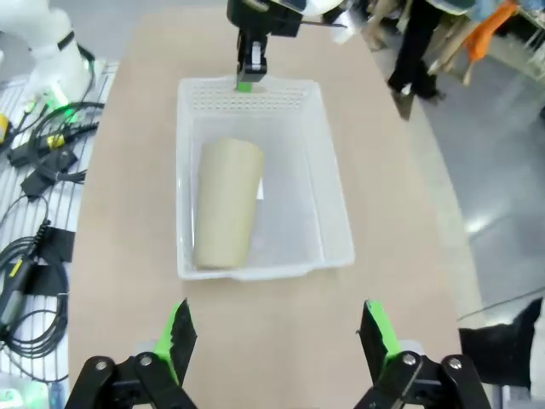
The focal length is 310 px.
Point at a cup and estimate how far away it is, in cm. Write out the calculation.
Location: (226, 204)
Edges: (197, 201), (256, 206)
Apparent size = √((256 - 197)² + (206 - 201)²) = 59 px
Real size ≈ 7.3 cm
Depth = focal length × real size / apparent size = 310 × 7.3 / 59 = 38.4 cm
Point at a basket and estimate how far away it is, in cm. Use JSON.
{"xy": [338, 217], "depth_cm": 40.1}
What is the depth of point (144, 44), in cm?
56.4
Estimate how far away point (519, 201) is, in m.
1.79
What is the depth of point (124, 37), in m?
1.69
